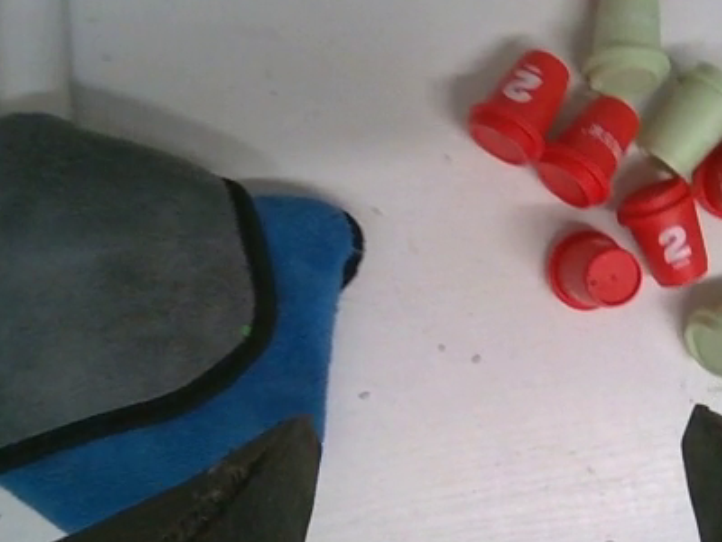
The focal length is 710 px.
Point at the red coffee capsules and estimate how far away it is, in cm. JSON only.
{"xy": [663, 228], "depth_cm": 30.6}
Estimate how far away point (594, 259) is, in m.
0.292
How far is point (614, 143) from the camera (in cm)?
30.2
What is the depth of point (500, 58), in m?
0.319
